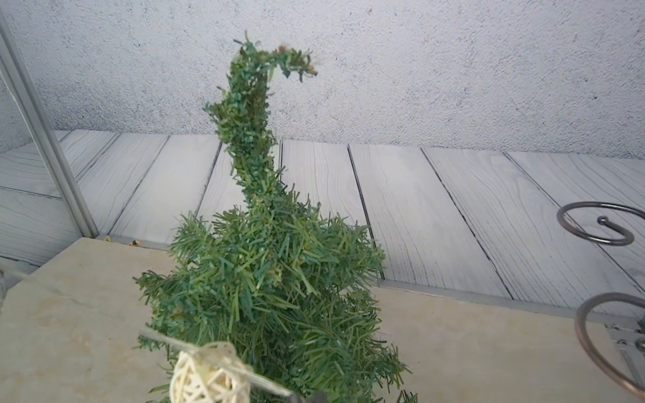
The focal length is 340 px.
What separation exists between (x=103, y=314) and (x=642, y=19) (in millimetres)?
879

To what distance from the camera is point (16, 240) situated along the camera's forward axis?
67.5cm

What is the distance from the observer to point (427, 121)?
540mm

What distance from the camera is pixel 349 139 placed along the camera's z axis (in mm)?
592

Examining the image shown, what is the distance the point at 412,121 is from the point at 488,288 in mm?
308

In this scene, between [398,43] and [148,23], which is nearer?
[398,43]

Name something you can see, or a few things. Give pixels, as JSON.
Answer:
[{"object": "cream ball", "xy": [206, 400]}]

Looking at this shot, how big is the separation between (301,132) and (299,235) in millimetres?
407

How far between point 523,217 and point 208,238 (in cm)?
49.8

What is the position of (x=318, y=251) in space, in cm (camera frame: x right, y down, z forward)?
(-0.3, 3.3, 23.1)

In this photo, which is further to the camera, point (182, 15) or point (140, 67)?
point (140, 67)

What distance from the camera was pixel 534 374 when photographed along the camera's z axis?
0.489 metres

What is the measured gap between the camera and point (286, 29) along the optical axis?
531 mm

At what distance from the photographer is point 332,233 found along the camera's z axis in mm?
251

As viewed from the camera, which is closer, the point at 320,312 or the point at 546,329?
the point at 320,312

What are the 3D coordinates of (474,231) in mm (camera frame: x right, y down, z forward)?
(253, 47, 576)

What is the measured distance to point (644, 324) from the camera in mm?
541

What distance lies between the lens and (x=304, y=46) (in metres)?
0.537
